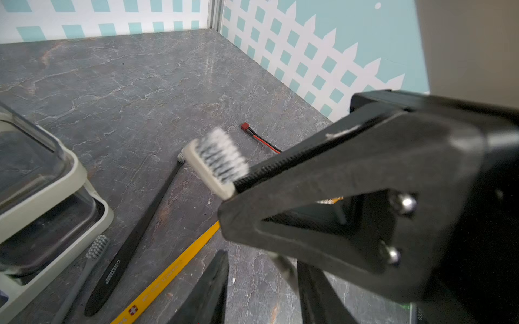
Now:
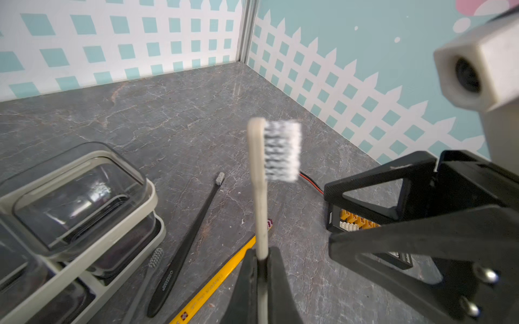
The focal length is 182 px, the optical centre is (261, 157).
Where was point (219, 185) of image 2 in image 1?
[182, 162]
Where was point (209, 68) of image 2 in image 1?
[174, 33]
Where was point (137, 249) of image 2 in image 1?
[71, 238]
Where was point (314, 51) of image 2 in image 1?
[292, 18]
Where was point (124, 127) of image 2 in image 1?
[59, 95]
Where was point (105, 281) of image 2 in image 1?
[23, 279]
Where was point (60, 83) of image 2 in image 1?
out of view
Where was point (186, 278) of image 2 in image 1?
[139, 267]
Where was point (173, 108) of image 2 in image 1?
[127, 76]
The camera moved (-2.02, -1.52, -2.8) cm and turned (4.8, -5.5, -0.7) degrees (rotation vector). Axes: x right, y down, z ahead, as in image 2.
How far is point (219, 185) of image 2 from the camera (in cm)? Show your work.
In image 1: (182, 162)
Lens distortion: small
Without the rotation = (182, 162) rotated by (-4.8, 5.5, 0.7) degrees = (201, 176)
Disparity in x = 201 - 219 = -18 px
Pixels from centre = 201 - 261 = -60 px
Depth = (focal length * move right - pixels from centre * move ahead) / disparity = (182 * (-2.02) - (-60) * (-2.8)) / (-18) = (-367.64 - 168) / (-18) = -535.64 / (-18) = 29.8 cm
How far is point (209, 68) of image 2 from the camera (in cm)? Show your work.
In image 1: (174, 33)
Lens distortion: small, but non-square pixels can throw off triangulation
Estimated depth: about 55.5 cm
